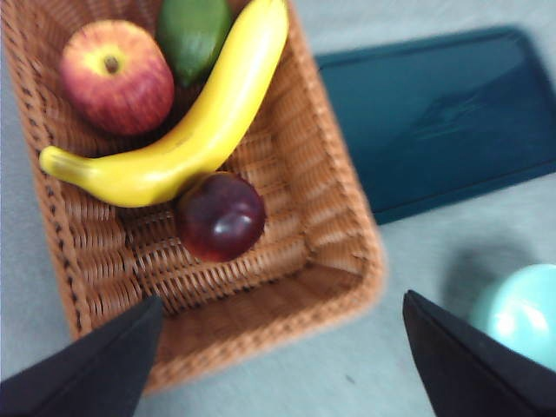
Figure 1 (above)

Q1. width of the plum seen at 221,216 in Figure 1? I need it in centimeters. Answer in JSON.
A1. {"answer_cm": 6}

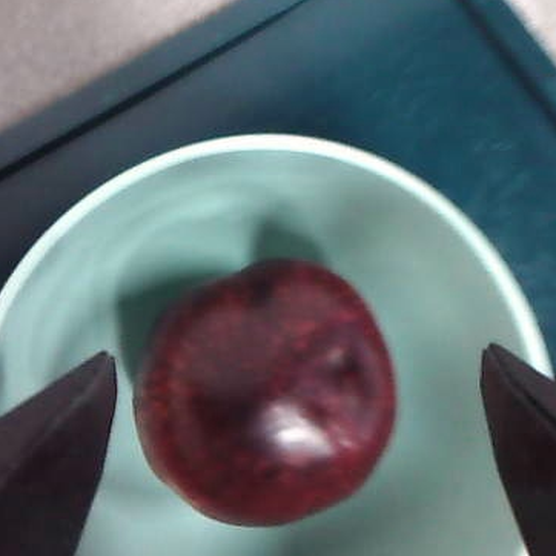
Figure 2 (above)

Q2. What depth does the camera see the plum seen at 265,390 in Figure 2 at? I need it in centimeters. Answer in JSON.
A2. {"answer_cm": 15}

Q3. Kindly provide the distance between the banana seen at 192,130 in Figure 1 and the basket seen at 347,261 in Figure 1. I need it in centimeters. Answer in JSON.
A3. {"answer_cm": 14}

